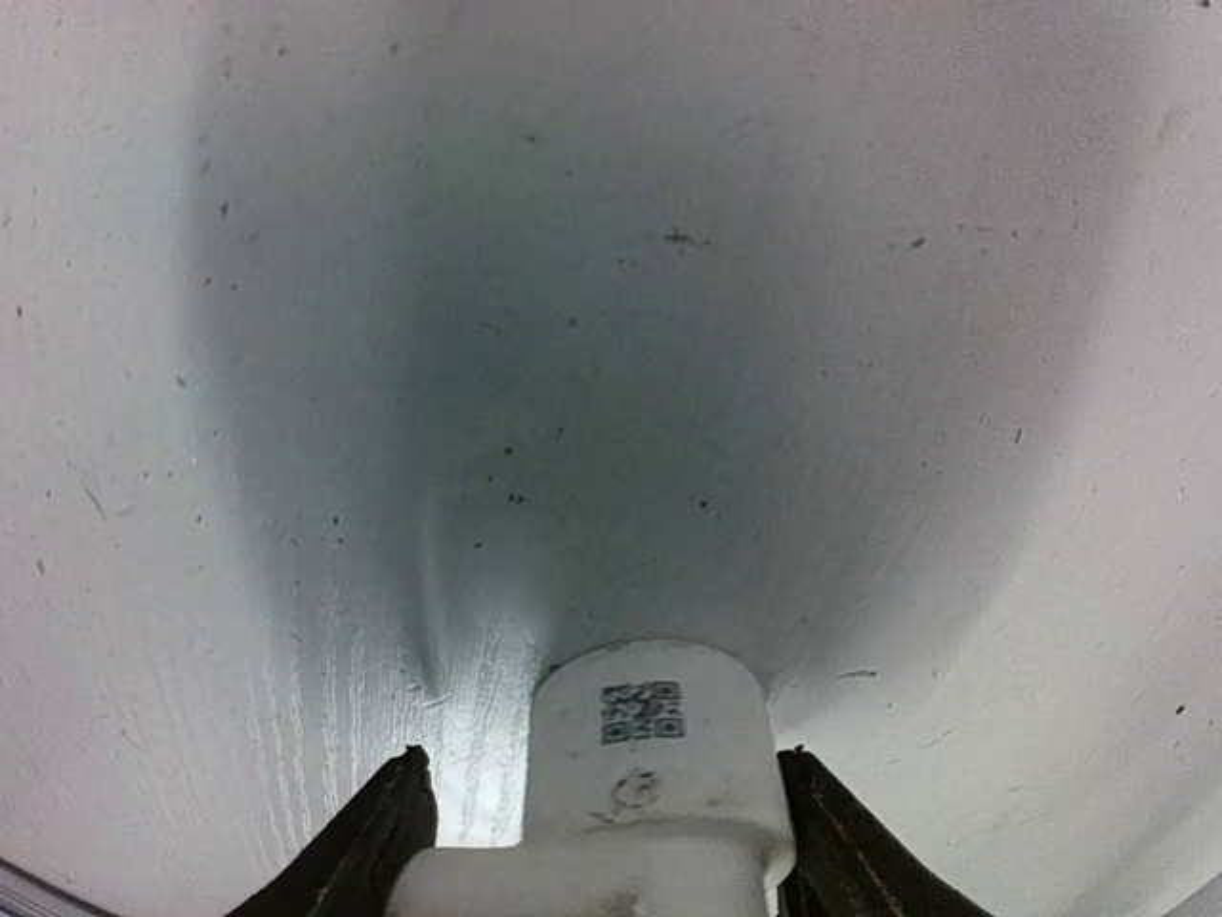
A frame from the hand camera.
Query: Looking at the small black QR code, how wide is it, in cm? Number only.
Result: 1.1
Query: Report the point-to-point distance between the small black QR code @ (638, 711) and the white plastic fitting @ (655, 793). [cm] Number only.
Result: 1.3
